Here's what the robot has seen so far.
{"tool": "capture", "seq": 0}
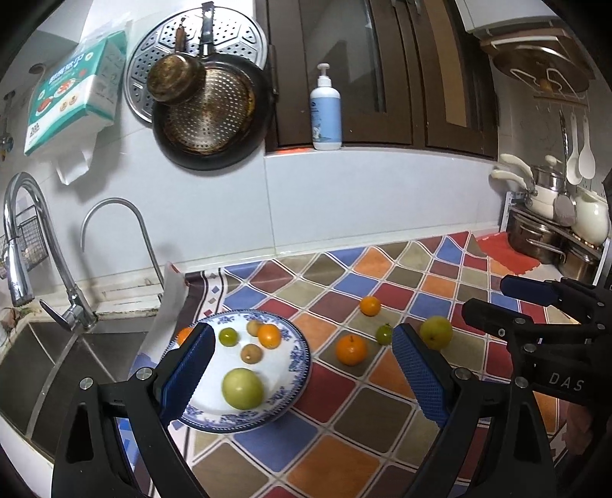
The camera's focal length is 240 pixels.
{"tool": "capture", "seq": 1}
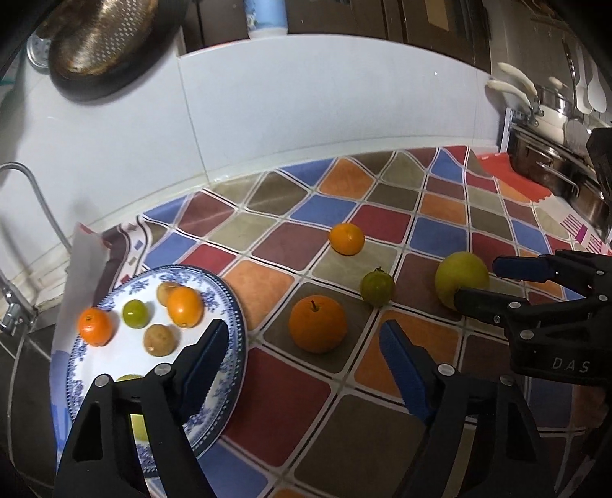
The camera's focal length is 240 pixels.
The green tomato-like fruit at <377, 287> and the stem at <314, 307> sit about 5.7 cm from each other.
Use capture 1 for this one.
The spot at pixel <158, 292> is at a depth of 19.3 cm.
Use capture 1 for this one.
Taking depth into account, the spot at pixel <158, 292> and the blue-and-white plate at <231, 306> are 8.0 cm apart.
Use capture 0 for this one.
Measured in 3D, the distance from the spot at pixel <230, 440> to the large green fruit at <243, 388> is 6.8 cm.
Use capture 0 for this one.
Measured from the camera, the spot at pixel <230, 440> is 19.1 cm away.
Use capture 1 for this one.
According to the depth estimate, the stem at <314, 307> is 15.0 cm from the camera.
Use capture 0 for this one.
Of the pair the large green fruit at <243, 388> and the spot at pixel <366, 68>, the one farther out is the spot at pixel <366, 68>.
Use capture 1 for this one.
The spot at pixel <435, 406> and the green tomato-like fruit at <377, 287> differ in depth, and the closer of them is the spot at pixel <435, 406>.
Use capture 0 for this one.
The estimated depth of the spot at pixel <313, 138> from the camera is 43.3 cm.
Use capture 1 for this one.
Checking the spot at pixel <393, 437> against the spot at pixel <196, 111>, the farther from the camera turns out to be the spot at pixel <196, 111>.
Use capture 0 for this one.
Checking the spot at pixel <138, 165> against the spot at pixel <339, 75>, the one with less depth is the spot at pixel <138, 165>.
